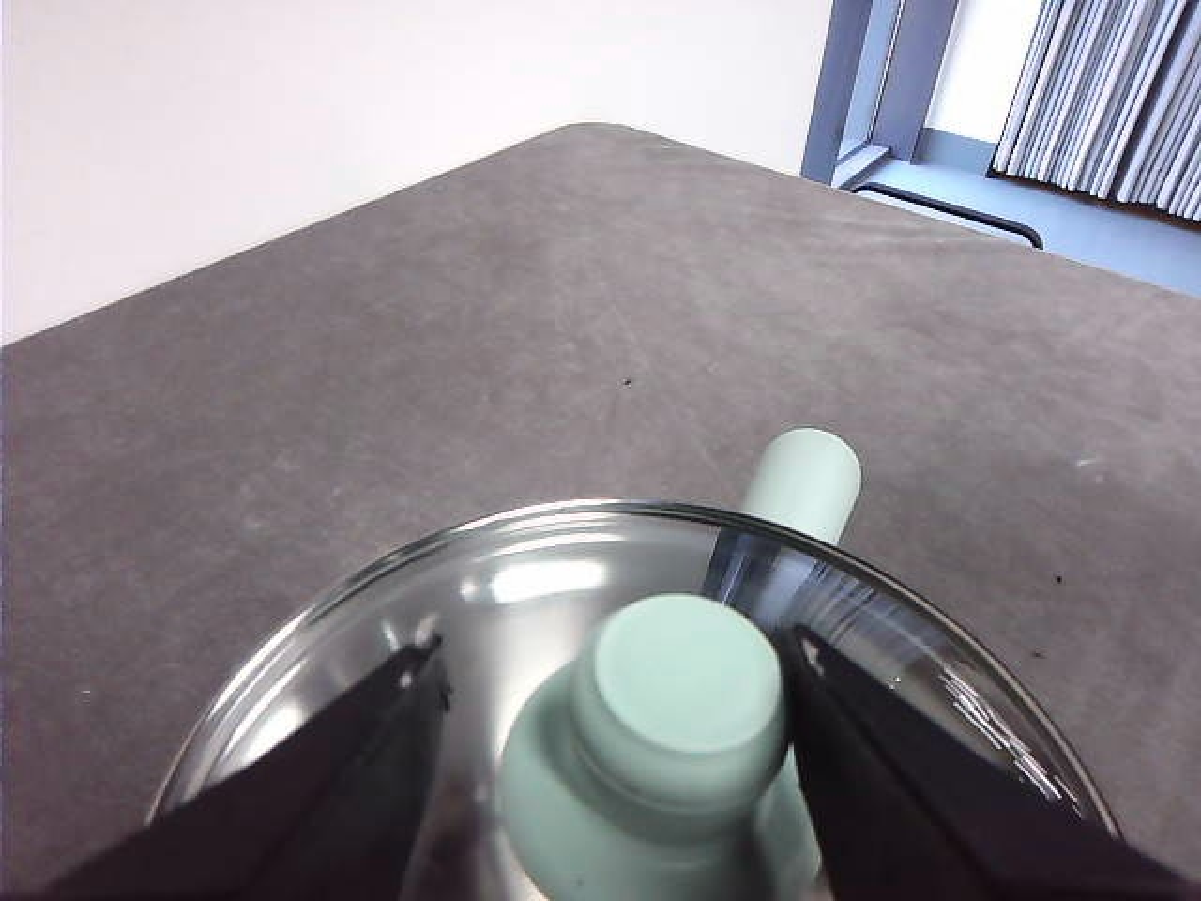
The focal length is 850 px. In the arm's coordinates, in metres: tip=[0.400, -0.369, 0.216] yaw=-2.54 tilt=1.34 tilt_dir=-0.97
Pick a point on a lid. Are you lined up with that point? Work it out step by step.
Lid: at (515, 586)
Where the gripper would land if lowered straight down: (621, 656)
Error right in the image ≈ -0.022 m
Error up in the image ≈ 0.051 m
Image right, in the arm's axes = (cos(yaw), sin(yaw)) = (cos(-2.54), sin(-2.54)) = (-0.824, -0.566)
Image up, in the arm's axes = (-sin(yaw), cos(yaw)) = (0.566, -0.824)
Move = error right × image right + error up × image up = -0.022 × (-0.824, -0.566) + 0.051 × (0.566, -0.824) = (0.047, -0.030) m
Goal = tip + move = (0.400, -0.369) + (0.047, -0.030) = (0.447, -0.399) m
Distance to move = √(0.047² + (-0.030)²) = 0.056 m
Lined up (within 0.02 m)? 0.056 ≥ 0.02, so no
